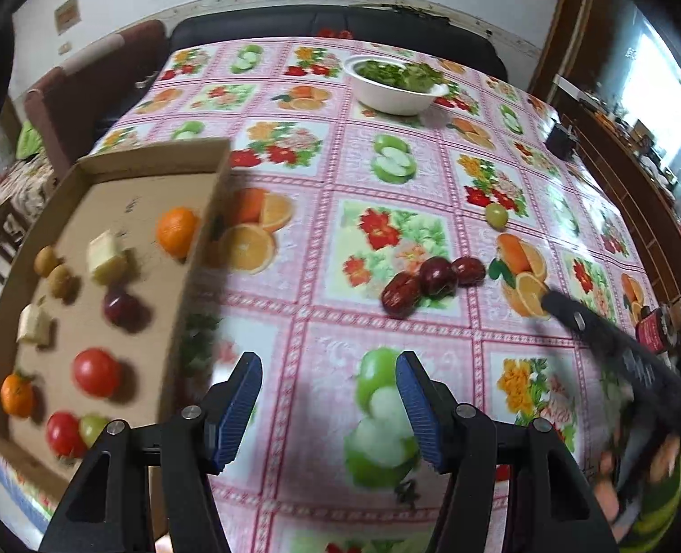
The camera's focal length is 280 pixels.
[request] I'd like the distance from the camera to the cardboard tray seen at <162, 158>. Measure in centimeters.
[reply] approx. 21.0 cm
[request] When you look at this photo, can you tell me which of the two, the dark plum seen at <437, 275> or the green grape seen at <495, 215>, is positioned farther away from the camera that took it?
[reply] the green grape
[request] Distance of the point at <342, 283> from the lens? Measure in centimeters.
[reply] approx. 18.9 cm
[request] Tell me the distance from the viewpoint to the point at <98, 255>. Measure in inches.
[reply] approx. 5.5 in
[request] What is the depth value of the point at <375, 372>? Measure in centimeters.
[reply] approx. 16.0 cm
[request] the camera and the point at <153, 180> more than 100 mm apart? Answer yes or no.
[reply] yes
